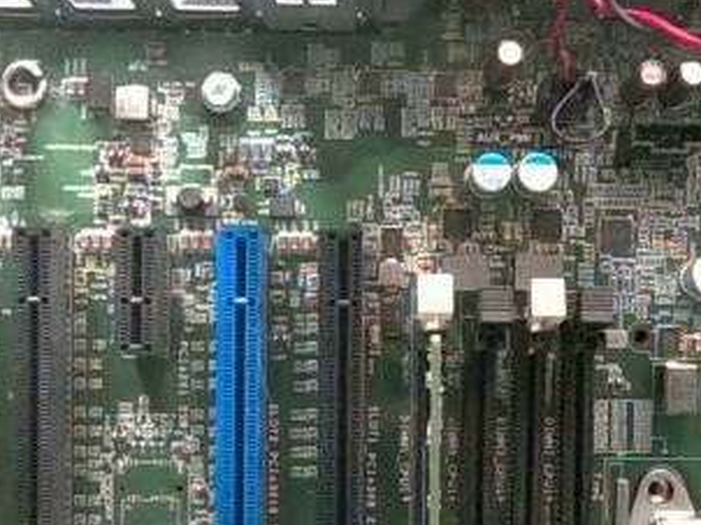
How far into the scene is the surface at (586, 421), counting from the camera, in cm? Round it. 19 cm
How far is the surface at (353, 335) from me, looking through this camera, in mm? 187 mm
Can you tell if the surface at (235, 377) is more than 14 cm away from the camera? yes
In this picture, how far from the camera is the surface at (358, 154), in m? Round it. 0.20 m
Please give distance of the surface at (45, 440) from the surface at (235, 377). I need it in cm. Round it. 4 cm
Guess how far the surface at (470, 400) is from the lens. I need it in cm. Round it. 19 cm
